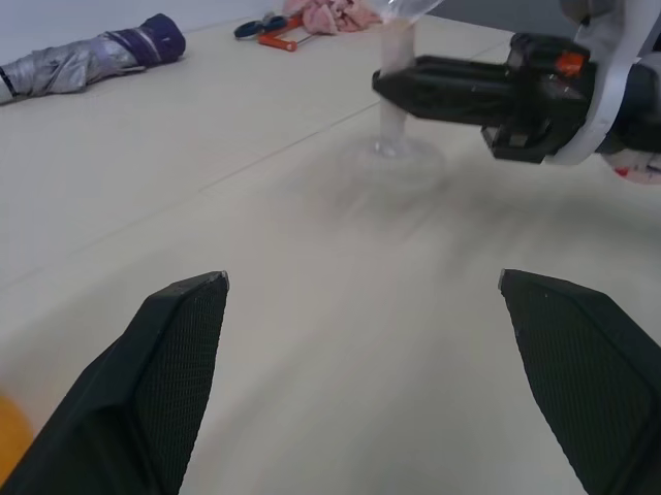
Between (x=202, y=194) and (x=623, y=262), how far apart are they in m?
0.30

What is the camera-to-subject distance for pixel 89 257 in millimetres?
263

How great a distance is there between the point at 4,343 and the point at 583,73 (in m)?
0.34

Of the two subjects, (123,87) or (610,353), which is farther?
(123,87)

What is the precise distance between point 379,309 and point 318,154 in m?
0.18

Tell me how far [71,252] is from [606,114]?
32.6 centimetres

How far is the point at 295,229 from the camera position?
28.7 centimetres

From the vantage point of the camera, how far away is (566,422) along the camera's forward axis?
76 mm

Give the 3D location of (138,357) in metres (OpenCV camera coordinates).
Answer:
(-0.030, 0.016, 0.063)

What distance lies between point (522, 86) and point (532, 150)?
38 millimetres

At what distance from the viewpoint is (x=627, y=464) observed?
0.06m

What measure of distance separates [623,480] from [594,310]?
0.03m

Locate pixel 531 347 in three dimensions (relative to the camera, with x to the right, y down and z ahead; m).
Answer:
(0.044, 0.021, 0.090)

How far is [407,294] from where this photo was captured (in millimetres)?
243

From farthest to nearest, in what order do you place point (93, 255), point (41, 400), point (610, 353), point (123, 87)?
point (123, 87), point (93, 255), point (41, 400), point (610, 353)

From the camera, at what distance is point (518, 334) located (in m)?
0.10

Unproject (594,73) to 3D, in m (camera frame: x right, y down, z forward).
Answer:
(0.136, -0.093, 0.210)

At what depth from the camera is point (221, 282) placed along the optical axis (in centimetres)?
10.1

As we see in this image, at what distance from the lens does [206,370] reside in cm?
8.5

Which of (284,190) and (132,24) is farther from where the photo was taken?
(132,24)

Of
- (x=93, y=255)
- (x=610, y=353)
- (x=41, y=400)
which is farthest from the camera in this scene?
(x=93, y=255)

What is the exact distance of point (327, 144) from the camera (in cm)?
37.5
